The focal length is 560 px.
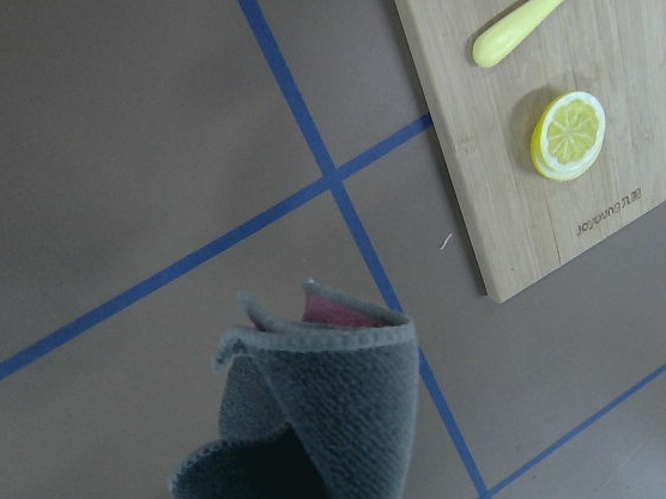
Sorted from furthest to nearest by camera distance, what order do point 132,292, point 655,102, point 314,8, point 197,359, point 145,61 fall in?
point 655,102 > point 197,359 > point 132,292 > point 314,8 > point 145,61

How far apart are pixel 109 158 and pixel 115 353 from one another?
0.13 meters

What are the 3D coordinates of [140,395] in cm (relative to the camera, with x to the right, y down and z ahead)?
(-13.1, 10.0, 38.2)

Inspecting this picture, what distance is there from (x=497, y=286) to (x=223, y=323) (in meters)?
0.22

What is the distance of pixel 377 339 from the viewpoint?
0.419 feet

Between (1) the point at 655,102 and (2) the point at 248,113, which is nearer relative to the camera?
(2) the point at 248,113

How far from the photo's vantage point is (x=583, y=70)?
1.328 feet

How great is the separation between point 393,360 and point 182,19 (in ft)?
0.83

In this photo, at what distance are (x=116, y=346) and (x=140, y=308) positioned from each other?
0.03m

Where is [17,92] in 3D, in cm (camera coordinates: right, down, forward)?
(-16.5, -8.2, 29.0)

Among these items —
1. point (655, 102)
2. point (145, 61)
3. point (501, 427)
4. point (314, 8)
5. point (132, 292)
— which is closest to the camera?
point (145, 61)

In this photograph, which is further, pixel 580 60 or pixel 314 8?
pixel 580 60

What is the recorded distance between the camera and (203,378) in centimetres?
39.5

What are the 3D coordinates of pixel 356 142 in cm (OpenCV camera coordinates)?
(1.6, -7.2, 37.4)

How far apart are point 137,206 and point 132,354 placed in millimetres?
102

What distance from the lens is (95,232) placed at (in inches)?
13.03

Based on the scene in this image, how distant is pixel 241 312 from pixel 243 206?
0.08m

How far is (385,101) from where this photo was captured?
371mm

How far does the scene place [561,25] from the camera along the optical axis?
1.258 feet

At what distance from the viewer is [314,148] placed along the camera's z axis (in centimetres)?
36.4

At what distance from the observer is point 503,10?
363 mm

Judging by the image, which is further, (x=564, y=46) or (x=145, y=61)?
(x=564, y=46)

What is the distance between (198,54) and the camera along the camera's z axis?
1.039ft
